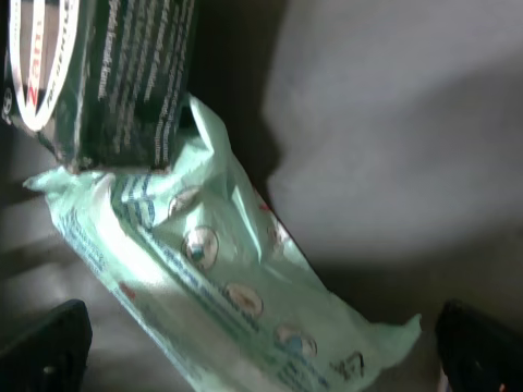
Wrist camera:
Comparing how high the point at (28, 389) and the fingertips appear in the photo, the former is lower.
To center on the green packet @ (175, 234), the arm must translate left.
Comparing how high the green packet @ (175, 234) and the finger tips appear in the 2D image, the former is higher.
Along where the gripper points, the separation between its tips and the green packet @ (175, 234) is 12mm.
